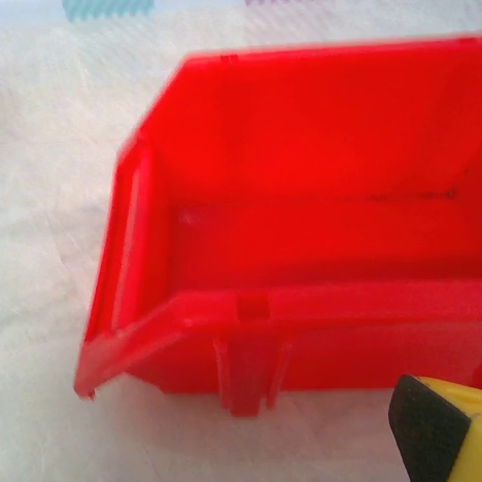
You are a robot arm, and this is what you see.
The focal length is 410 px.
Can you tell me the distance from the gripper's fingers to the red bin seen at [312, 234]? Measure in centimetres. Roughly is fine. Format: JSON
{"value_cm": 13}
